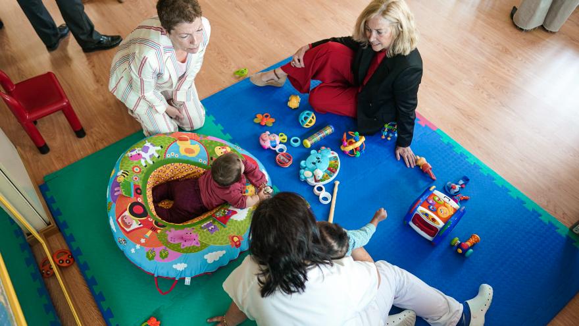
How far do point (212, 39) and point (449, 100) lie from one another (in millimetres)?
1951

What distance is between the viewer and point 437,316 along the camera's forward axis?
67.8 inches

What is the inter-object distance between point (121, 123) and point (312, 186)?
4.54ft

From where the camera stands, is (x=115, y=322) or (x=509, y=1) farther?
(x=509, y=1)

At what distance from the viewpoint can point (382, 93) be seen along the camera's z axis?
218cm

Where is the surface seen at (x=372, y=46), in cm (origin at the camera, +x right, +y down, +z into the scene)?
(46, -65, 205)

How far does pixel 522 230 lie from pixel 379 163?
903mm

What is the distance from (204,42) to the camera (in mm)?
2135

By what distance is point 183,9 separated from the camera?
1655 mm

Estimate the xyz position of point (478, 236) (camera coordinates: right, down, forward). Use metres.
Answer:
(1.07, 0.42, 2.07)

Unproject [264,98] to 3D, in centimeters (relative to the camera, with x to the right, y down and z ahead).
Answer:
(-18, -47, 265)

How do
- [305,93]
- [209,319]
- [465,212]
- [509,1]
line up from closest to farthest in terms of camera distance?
[209,319]
[465,212]
[305,93]
[509,1]

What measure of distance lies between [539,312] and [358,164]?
1.23 meters

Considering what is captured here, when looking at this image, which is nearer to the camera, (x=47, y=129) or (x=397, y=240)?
(x=397, y=240)

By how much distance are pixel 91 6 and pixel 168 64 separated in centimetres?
195

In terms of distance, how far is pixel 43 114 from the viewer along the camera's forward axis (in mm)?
2170

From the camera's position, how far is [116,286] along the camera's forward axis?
1.88 meters

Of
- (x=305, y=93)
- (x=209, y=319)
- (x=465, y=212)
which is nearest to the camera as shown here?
(x=209, y=319)

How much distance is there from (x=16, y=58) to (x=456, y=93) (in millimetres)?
3434

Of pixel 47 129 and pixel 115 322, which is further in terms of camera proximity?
pixel 47 129

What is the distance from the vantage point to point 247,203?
196 cm

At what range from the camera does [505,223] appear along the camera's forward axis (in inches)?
84.7

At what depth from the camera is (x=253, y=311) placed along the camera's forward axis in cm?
127
